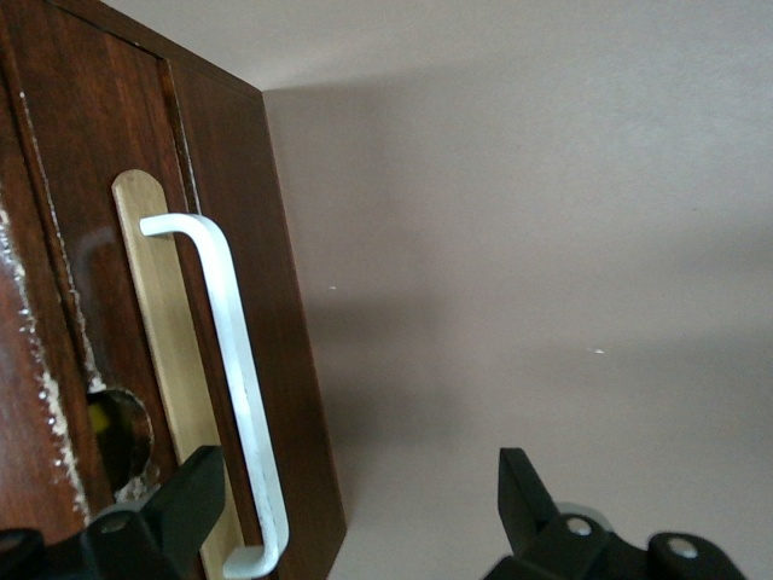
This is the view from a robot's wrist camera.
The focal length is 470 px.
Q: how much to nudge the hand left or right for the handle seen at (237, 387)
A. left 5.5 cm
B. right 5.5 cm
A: A
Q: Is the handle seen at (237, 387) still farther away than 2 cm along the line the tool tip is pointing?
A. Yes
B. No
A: A
